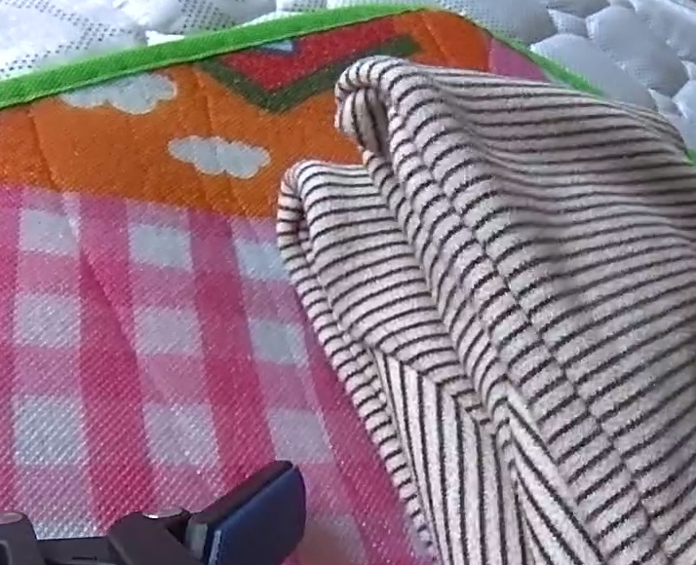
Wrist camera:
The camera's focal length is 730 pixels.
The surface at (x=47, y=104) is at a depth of 20.3cm.
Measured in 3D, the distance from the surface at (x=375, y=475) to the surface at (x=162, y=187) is 9.9cm.
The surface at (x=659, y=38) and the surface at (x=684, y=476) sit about 37.9cm from each other.
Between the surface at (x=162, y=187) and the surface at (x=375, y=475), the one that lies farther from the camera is the surface at (x=162, y=187).
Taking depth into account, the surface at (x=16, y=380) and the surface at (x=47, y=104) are 9.1cm apart.
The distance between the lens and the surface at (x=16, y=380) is 15.2cm.
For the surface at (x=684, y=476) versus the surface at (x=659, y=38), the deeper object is the surface at (x=659, y=38).
